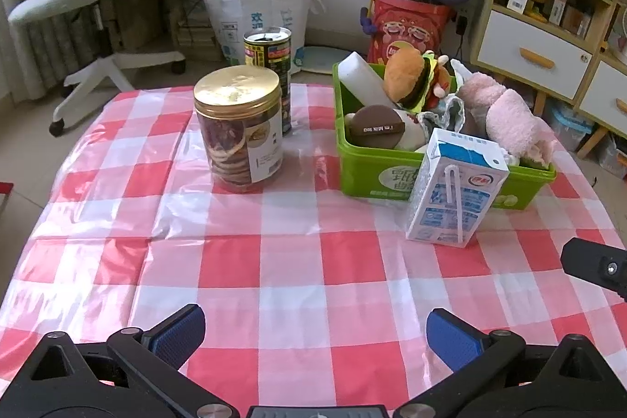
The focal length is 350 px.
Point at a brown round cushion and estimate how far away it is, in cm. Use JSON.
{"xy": [377, 126], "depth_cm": 32.1}
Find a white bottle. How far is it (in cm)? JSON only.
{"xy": [363, 80], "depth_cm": 35.7}
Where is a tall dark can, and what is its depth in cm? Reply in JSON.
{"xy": [269, 59], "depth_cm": 32.6}
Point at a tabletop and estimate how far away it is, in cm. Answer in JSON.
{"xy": [273, 253], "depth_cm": 30.5}
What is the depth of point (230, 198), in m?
0.34
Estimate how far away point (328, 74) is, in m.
1.15
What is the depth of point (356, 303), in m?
0.28
